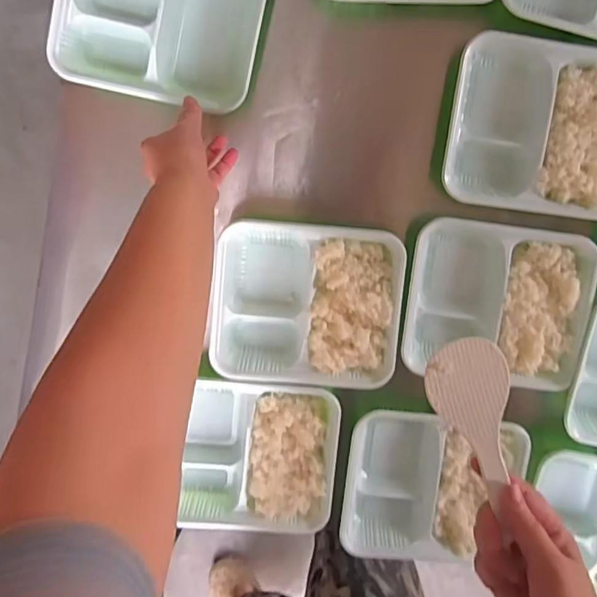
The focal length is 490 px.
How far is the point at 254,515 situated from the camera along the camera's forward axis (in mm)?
665

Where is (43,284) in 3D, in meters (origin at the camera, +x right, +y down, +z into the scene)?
(-0.305, -0.027, 0.634)

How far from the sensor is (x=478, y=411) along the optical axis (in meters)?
0.416

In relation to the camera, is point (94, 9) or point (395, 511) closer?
point (94, 9)

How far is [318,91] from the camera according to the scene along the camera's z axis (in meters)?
0.744

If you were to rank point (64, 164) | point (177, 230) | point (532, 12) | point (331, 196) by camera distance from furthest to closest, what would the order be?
point (331, 196)
point (64, 164)
point (532, 12)
point (177, 230)

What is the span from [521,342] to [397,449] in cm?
22.2

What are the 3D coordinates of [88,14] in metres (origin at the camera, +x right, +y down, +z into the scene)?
(-0.233, -0.322, 0.525)

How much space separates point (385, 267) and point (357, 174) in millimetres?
309

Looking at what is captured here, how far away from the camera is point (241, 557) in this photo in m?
1.314

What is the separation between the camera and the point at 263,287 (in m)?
0.619

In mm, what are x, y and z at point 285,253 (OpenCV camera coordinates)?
(-12, -61, 601)

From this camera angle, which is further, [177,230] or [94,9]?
[94,9]

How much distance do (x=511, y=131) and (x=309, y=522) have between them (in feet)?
1.760

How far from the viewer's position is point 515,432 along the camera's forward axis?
0.626m

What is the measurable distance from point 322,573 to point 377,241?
0.477 meters

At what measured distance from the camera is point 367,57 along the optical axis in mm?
704

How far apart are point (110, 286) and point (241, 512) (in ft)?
1.370

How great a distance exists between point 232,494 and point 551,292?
47.4 cm

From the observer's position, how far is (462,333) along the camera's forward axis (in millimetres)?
602

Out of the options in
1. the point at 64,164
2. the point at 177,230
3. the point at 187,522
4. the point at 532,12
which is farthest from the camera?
the point at 187,522

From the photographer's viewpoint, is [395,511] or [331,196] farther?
[331,196]

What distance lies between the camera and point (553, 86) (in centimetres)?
49.0
